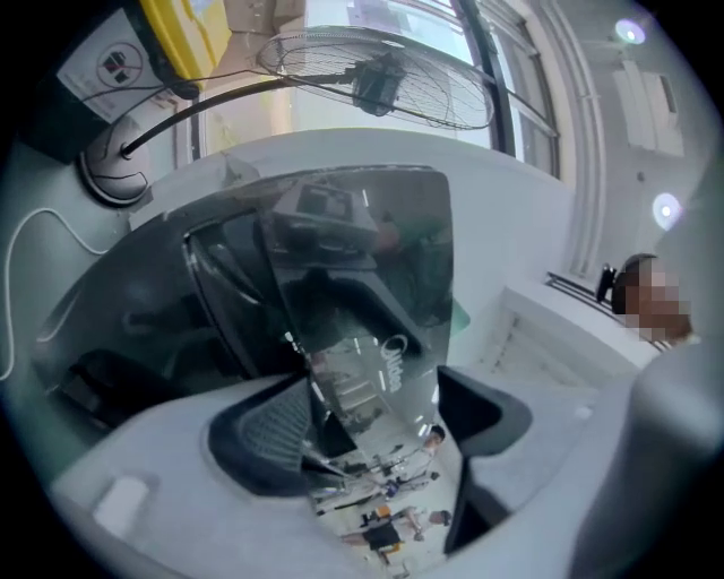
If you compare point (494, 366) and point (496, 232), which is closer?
point (496, 232)

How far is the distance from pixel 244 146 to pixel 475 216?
130.4cm

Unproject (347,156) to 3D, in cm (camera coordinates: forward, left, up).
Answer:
(63.5, 8.9, 57.0)

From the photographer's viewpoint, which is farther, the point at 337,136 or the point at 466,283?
the point at 466,283

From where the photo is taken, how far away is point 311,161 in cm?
60.0

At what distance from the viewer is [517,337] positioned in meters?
1.580

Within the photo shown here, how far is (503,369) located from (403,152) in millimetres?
2641

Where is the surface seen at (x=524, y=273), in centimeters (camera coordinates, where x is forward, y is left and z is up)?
(145.6, -167.7, 15.2)

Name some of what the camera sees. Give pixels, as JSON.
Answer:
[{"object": "glossy dark panel", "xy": [362, 283]}]

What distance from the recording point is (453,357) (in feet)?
5.153

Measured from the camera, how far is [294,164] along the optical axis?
0.581 meters

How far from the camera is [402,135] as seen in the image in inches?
25.40

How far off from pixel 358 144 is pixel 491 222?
1040mm

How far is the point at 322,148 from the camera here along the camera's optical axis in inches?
23.09

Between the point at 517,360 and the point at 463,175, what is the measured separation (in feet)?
7.010

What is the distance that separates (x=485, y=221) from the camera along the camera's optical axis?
1016 millimetres

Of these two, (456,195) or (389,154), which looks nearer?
(389,154)

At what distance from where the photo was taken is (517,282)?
4.791ft
